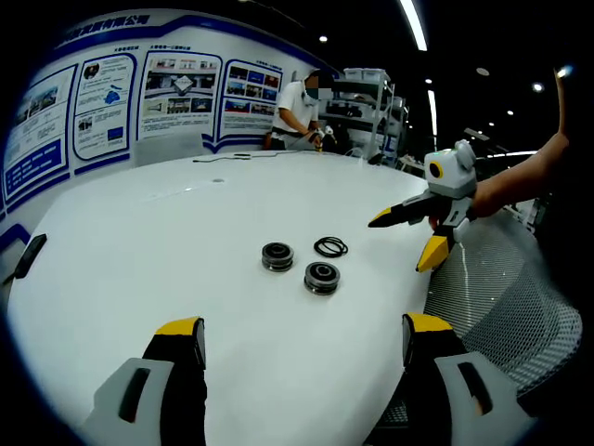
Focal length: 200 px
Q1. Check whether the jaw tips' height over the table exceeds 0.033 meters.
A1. yes

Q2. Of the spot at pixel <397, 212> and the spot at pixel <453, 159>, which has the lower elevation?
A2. It's the spot at pixel <397, 212>.

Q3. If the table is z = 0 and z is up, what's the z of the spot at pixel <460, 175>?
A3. It's 0.166 meters up.

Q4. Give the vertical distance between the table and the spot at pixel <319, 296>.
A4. Its height is 0.000 meters.

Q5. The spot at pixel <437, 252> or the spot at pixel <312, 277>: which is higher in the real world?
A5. The spot at pixel <437, 252> is higher.

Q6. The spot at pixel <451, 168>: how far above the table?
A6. It's 0.170 meters up.

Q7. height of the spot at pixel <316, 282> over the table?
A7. Its height is 0.018 meters.

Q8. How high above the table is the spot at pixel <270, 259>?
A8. Its height is 0.018 meters.

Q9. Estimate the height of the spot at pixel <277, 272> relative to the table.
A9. Its height is 0.000 meters.

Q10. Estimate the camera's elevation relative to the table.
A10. The camera is at 0.167 meters.

